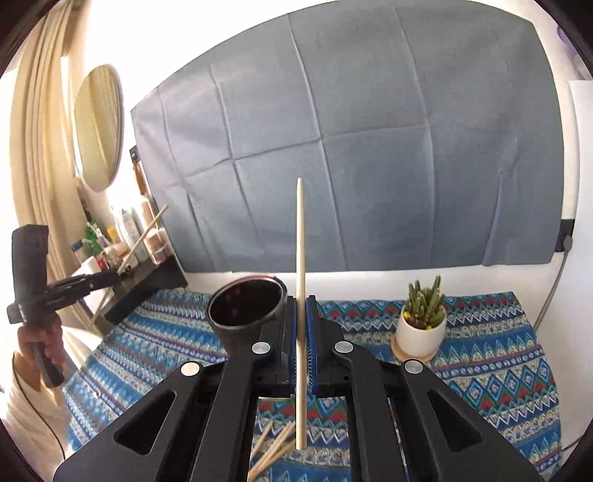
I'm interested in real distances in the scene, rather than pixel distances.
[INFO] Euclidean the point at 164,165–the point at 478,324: 86.3 centimeters.
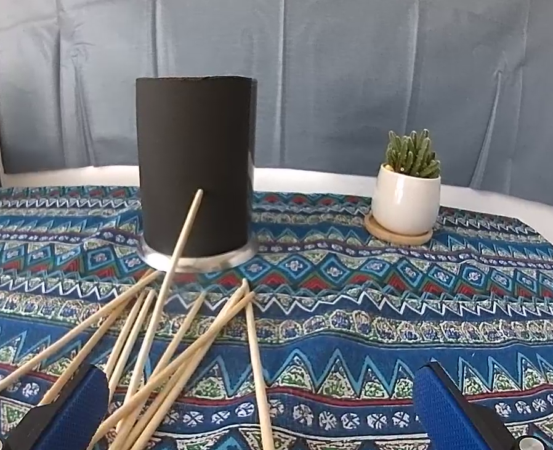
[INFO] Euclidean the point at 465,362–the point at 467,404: 17.9 centimeters.
